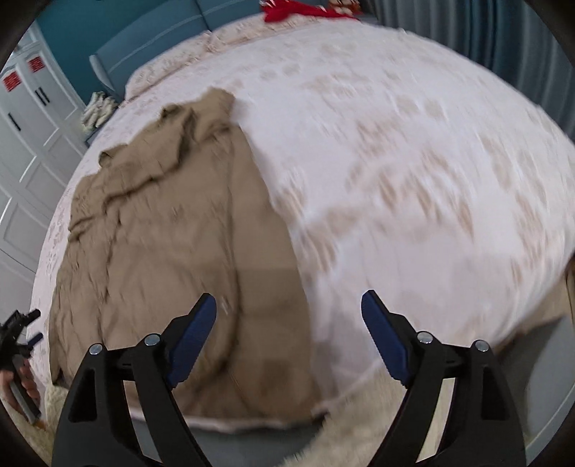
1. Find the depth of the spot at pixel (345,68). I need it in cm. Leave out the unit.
40.2
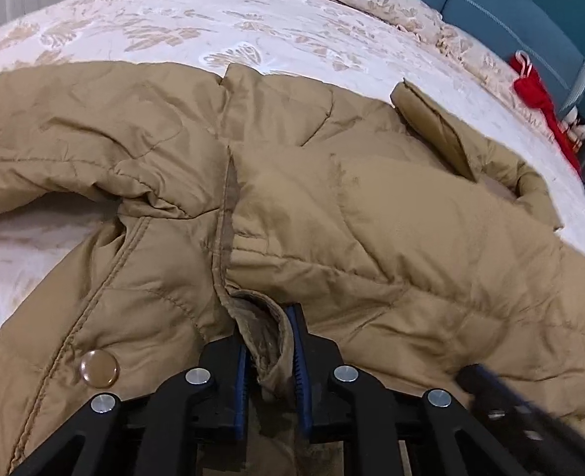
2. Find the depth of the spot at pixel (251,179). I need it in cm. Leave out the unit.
11.1
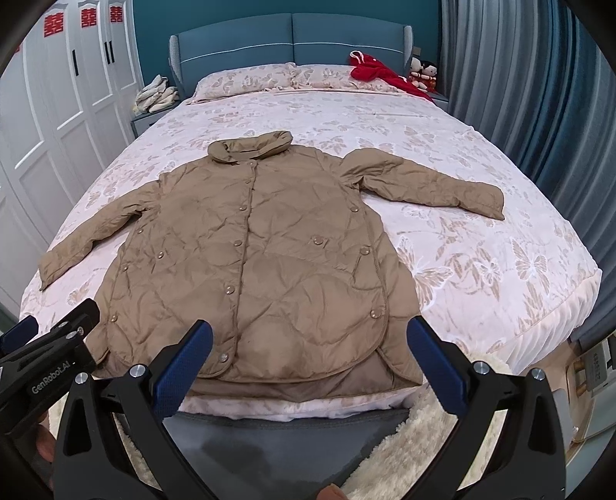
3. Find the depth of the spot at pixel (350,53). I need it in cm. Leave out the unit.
131.5
